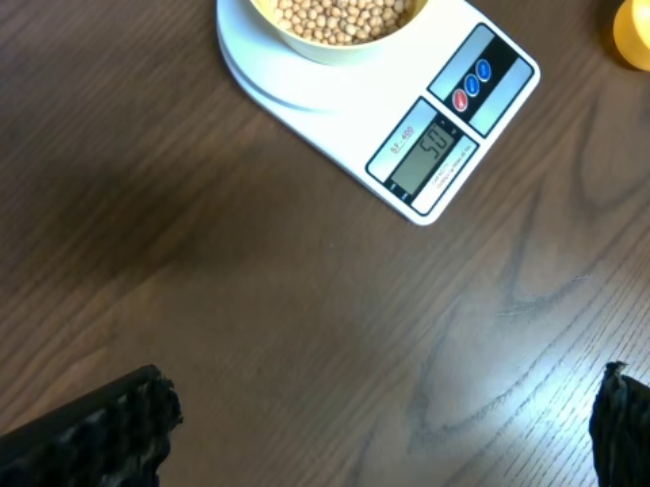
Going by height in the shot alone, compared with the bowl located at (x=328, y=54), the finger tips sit lower.
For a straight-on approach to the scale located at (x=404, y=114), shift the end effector 0.011 m right and 0.018 m up.
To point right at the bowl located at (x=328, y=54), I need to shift 0.036 m left and 0.058 m up.
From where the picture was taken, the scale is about 0.307 m away.
